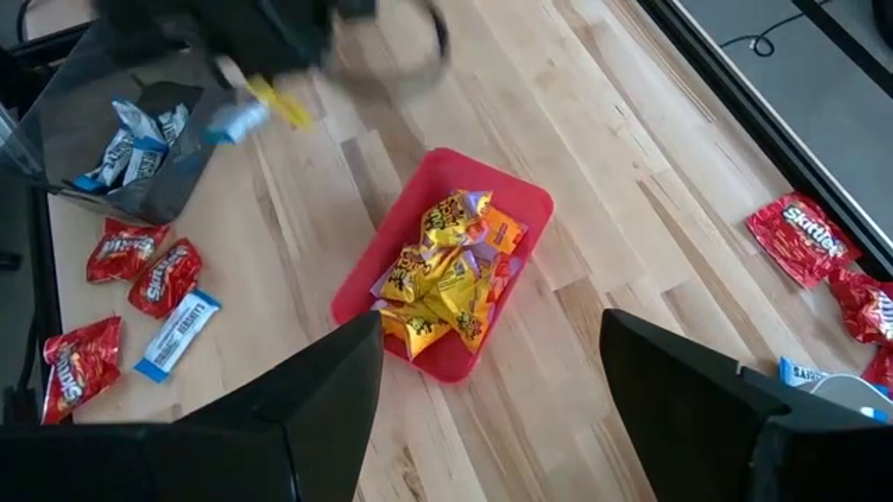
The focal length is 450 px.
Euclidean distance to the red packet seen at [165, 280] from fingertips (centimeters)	42.7
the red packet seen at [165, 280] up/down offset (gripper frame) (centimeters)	down by 12.1
